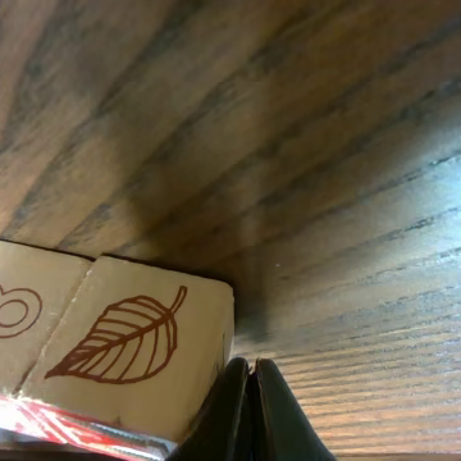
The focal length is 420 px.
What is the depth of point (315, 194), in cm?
6.2
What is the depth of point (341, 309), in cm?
8.3
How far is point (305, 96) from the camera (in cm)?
5.1
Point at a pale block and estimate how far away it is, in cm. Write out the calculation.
Location: (133, 357)
Edge pixels: (62, 321), (220, 370)
Size in the image = sqrt((220 - 62)**2 + (370 - 321)**2) = 165 px
Physical size ~ 3.2 cm
Distance = focal length * physical size / size in the image = 420 * 3.2 / 165 = 8.1 cm
